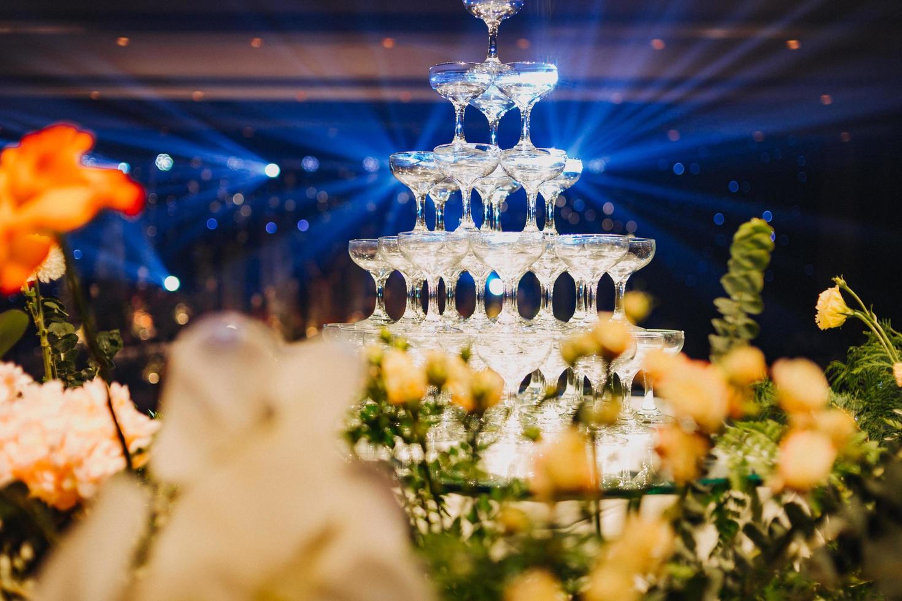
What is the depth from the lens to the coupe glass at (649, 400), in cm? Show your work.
Opposite edges: (666, 329), (656, 422)
True size across the view ≈ 13.2 cm
Size in pixels = √((666 - 656)² + (422 - 329)²) = 94 px
Focal length ≈ 890 px
Distance from the camera = focal length × true size / size in pixels = 890 × 13.2 / 94 = 125.0 cm
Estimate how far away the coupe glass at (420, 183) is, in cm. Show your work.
Opposite edges: (397, 152), (427, 230)
True size across the view ≈ 12.4 cm
Size in pixels = √((427 - 397)² + (230 - 152)²) = 84 px
Distance from the camera = focal length × true size / size in pixels = 890 × 12.4 / 84 = 131.4 cm
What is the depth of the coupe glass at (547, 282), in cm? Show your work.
Opposite edges: (552, 235), (542, 327)
True size across the view ≈ 13.8 cm
Size in pixels = √((552 - 542)² + (327 - 235)²) = 93 px
Distance from the camera = focal length × true size / size in pixels = 890 × 13.8 / 93 = 132.1 cm
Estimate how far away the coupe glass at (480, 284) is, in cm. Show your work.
Opposite edges: (471, 249), (474, 329)
True size across the view ≈ 11.8 cm
Size in pixels = √((474 - 471)² + (329 - 249)²) = 80 px
Distance from the camera = focal length × true size / size in pixels = 890 × 11.8 / 80 = 131.3 cm
